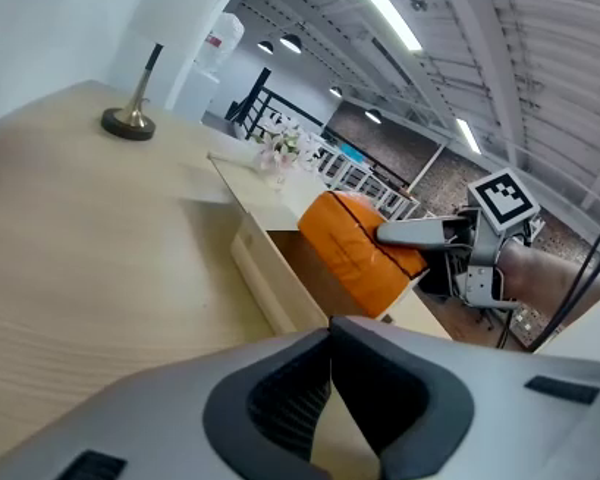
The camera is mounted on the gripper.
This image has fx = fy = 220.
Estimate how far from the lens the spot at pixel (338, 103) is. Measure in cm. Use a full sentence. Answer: From the viewpoint of this photo, the spot at pixel (338, 103) is 480 centimeters away.
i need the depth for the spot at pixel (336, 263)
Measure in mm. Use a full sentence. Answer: Seen from the camera, the spot at pixel (336, 263) lies at a depth of 260 millimeters.
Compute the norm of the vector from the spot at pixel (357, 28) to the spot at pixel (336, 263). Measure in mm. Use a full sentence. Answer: The actual distance between the spot at pixel (357, 28) and the spot at pixel (336, 263) is close to 4540 millimeters.
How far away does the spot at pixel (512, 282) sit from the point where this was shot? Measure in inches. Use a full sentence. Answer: The spot at pixel (512, 282) sits 7 inches from the camera.
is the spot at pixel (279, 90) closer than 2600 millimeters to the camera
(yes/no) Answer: no
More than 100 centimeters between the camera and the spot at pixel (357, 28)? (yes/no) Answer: yes
